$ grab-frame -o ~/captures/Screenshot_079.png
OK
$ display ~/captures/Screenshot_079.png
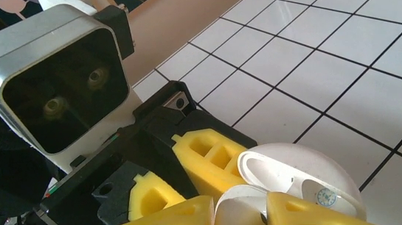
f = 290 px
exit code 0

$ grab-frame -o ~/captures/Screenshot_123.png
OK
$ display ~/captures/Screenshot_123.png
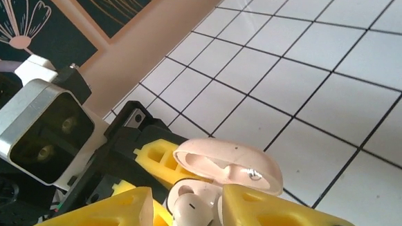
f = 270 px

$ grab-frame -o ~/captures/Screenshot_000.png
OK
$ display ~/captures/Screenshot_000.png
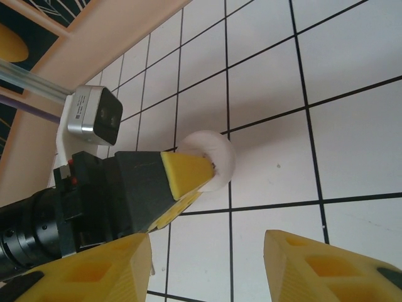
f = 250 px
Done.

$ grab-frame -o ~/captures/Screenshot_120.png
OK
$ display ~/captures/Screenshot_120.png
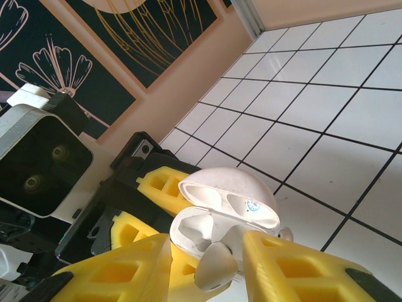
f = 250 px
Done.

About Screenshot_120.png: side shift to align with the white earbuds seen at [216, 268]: 0.004 m right.
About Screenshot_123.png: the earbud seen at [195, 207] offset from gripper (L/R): 0.004 m right.
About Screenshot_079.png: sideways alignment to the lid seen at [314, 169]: 0.025 m right.
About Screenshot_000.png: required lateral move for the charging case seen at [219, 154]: Right.
